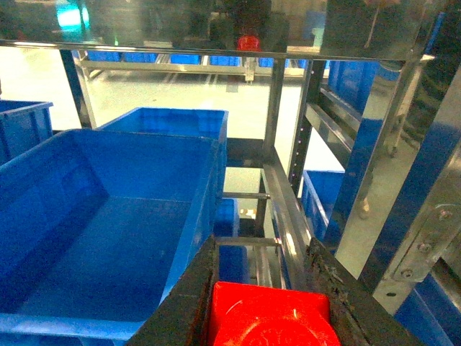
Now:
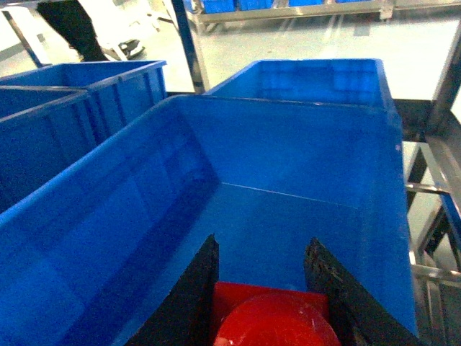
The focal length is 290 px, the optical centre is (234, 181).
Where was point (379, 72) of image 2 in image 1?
[224, 119]
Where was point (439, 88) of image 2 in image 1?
[266, 130]
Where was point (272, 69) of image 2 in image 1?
[151, 114]
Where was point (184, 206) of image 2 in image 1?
[77, 215]
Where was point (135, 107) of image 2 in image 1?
[20, 142]
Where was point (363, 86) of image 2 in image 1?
[217, 128]
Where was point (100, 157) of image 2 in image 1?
[11, 169]
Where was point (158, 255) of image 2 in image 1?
[56, 249]
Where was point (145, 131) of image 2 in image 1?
[45, 154]
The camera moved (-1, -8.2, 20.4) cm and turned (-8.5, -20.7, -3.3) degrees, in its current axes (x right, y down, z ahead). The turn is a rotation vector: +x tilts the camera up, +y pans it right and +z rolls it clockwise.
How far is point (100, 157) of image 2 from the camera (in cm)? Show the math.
Match in image 1: (11, 169)
Lens distortion: small
Without the rotation = (11, 169) rotated by (8.5, 20.7, 3.3) degrees = (146, 123)
Shift in x = 146 - 100 = 46 px
Pixels from centre = 146 - 234 = -88 px
Depth = (focal length · move right - pixels from centre · move ahead) / shift = (290 · (-1) - (-88) · 20.4) / 46 = (-290 - (-1795.2)) / 46 = 1505.2 / 46 = 32.7 cm
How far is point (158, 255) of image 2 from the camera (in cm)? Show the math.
Match in image 1: (56, 249)
Lens distortion: small
Without the rotation = (56, 249) rotated by (8.5, 20.7, 3.3) degrees = (179, 193)
Shift in y = 193 - 255 = -62 px
Pixels from centre = 193 - 181 = 12 px
Depth = (focal length · move down - pixels from centre · move ahead) / shift = (290 · (-8.2) - 12 · 20.4) / (-62) = (-2378 - 244.8) / (-62) = -2622.8 / (-62) = 42.3 cm
